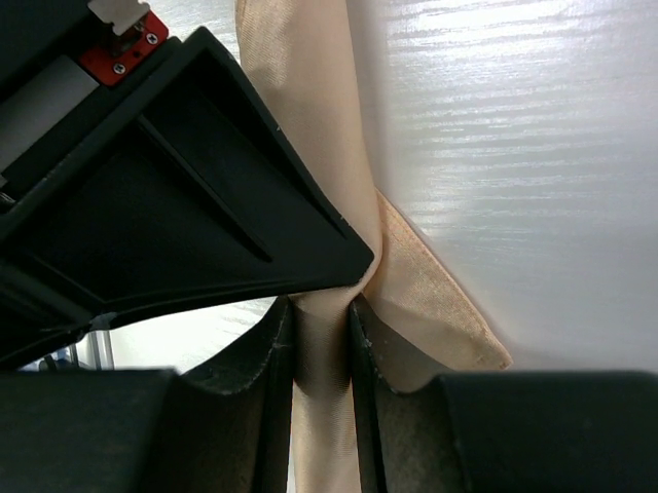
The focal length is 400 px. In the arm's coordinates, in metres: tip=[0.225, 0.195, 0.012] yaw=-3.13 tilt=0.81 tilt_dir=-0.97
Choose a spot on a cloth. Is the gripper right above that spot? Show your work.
Cloth: at (295, 41)
Going straight down, the gripper lands at: (335, 295)
Offset right in the image ≈ -0.004 m
Offset up in the image ≈ 0.088 m
Image right, in the arm's axes = (cos(yaw), sin(yaw)) = (cos(-3.13), sin(-3.13)) = (-1.000, -0.012)
Image up, in the arm's axes = (-sin(yaw), cos(yaw)) = (0.012, -1.000)
Move = offset right * image right + offset up * image up = -0.004 * (-1.000, -0.012) + 0.088 * (0.012, -1.000) = (0.005, -0.088) m
Target = tip + move = (0.225, 0.195) + (0.005, -0.088) = (0.230, 0.107) m
Distance to move = sqrt(0.005^2 + (-0.088)^2) = 0.088 m
Lined up (within 0.02 m)? 0.088 >= 0.02, so no
